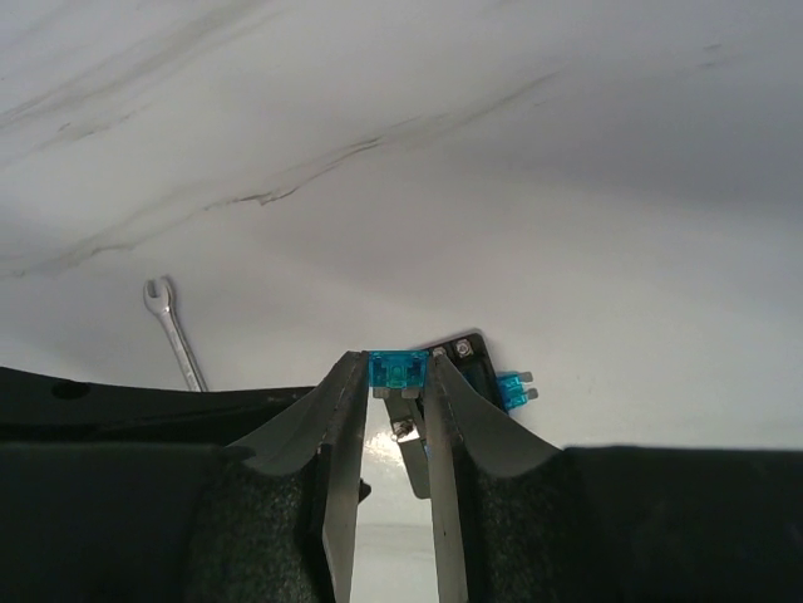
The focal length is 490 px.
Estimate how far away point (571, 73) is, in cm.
24.5
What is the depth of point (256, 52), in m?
0.322
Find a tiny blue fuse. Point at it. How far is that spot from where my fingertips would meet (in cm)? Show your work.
Where the fingertips would meet: pixel (386, 364), depth ~ 14.9 cm
Tiny blue fuse: pixel (392, 369), depth ~ 14.7 cm
Forward = object depth - fingertip depth = 14.7 - 14.9 = -0.2 cm
Right of the fingertips ~ 0.2 cm
Down from the fingertips ~ 0.1 cm
Total distance = sqrt(forward**2 + right**2 + down**2) = sqrt((-0.2)**2 + 0.2**2 + 0.1**2) = 0.3 cm
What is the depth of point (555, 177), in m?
0.252
